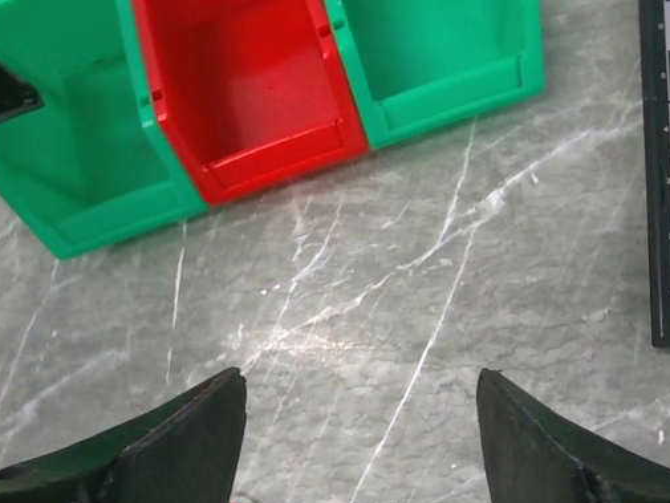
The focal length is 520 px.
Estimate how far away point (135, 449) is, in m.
0.09
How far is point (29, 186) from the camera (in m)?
0.36
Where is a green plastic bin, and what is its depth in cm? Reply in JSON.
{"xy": [429, 63], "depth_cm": 38.5}
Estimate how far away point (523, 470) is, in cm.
9.9
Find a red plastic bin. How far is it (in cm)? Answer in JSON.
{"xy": [255, 106], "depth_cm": 40.2}
